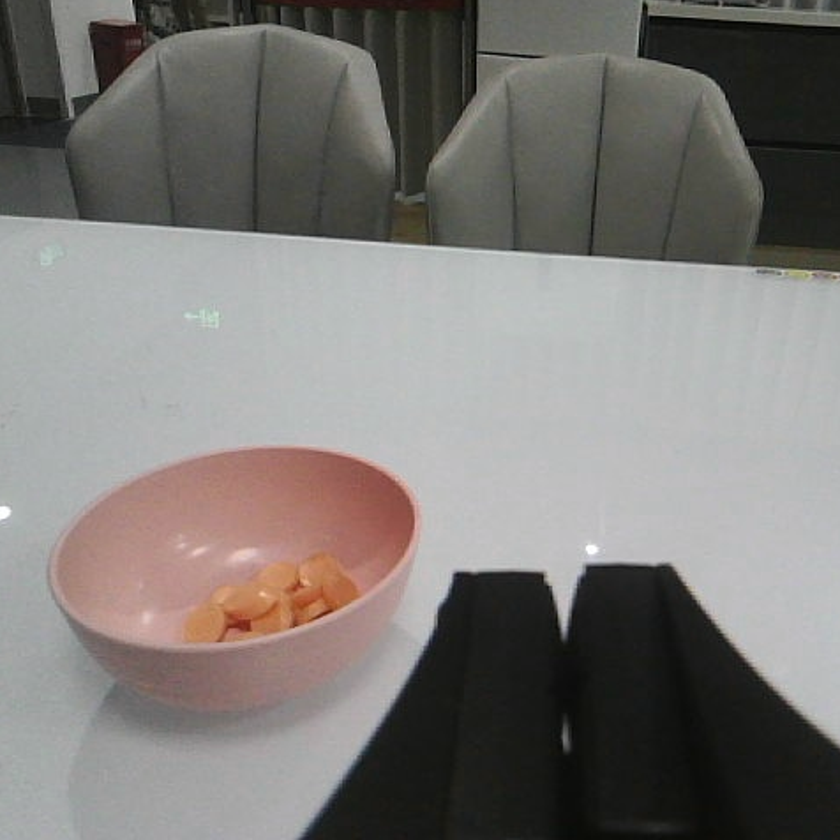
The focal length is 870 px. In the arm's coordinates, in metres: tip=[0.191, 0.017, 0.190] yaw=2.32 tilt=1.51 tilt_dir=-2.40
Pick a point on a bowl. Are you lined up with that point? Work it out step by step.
Bowl: at (193, 526)
Where the gripper would land if lowered straight down: (565, 634)
Offset right in the picture ≈ -0.151 m
Offset up in the picture ≈ 0.221 m
Picture right, in the arm's axes = (cos(yaw), sin(yaw)) = (cos(2.32), sin(2.32)) = (-0.681, 0.732)
Picture up, in the arm's axes = (-sin(yaw), cos(yaw)) = (-0.732, -0.681)
Move = offset right × picture right + offset up × picture up = -0.151 × (-0.681, 0.732) + 0.221 × (-0.732, -0.681) = (-0.059, -0.261) m
New position = tip + move = (0.191, 0.017) + (-0.059, -0.261) = (0.132, -0.244) m
Length of the move = √((-0.059)² + (-0.261)²) = 0.268 m
Lined up (within 0.02 m)? 0.268 ≥ 0.02, so no
